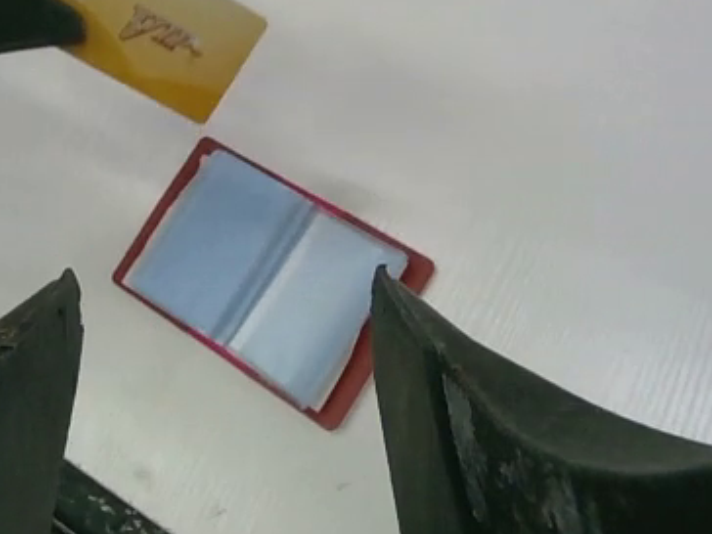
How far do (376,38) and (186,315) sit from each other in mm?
196

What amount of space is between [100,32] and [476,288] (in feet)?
0.750

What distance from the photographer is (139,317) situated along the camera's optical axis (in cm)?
43.8

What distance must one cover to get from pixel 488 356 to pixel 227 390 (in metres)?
0.330

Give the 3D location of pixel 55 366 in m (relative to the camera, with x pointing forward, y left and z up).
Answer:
(0.125, 0.050, -0.017)

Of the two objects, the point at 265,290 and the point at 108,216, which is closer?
the point at 265,290

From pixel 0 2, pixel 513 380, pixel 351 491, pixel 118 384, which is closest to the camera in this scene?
pixel 513 380

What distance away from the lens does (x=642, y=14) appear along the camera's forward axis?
426 mm

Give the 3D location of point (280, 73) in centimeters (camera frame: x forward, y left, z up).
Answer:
(45.5, 4.5, 11.7)

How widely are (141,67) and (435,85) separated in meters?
0.194

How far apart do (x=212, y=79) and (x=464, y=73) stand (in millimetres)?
181

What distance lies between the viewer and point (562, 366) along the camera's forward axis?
0.397 m

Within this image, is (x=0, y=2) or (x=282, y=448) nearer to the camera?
(x=0, y=2)

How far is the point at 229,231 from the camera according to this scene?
1.411 feet

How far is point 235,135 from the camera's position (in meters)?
0.452

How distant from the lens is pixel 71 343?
0.136 metres

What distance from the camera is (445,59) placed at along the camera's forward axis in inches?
17.30

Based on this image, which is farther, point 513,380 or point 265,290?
point 265,290

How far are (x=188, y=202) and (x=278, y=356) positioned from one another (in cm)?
10.5

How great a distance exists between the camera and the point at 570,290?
40.4 centimetres

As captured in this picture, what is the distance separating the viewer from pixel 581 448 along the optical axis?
7.6cm

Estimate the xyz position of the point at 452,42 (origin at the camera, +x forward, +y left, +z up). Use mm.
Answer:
(441, -55, 129)

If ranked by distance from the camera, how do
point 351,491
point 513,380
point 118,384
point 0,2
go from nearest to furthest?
point 513,380 → point 0,2 → point 351,491 → point 118,384
